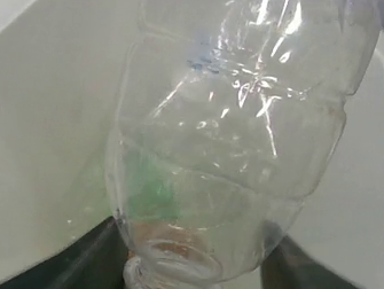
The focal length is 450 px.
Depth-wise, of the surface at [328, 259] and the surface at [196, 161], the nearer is the surface at [196, 161].
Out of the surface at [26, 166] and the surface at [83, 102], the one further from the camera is the surface at [83, 102].
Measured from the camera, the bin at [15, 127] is 22.8 centimetres away.
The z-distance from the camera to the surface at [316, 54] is 12.4 centimetres.
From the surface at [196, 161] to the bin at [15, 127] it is 13.8 centimetres.
